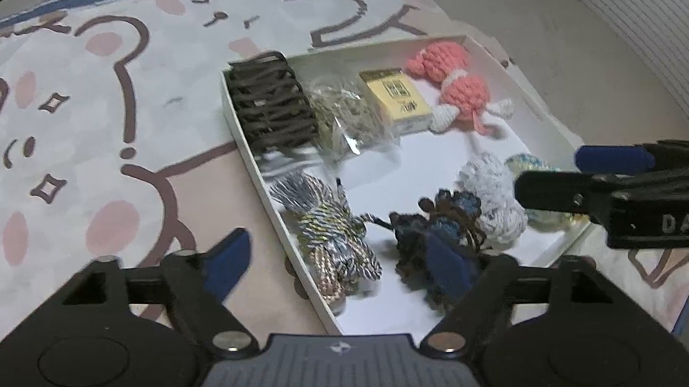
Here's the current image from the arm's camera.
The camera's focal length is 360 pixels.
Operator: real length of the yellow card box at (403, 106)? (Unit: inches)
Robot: 3.1in
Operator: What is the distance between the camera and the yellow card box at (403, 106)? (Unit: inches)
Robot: 13.7in
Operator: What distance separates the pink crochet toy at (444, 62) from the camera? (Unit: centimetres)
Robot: 39.7cm
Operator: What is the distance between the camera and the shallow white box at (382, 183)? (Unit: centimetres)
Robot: 32.0cm
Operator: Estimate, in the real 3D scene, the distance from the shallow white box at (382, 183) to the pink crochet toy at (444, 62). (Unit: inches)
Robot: 6.8in
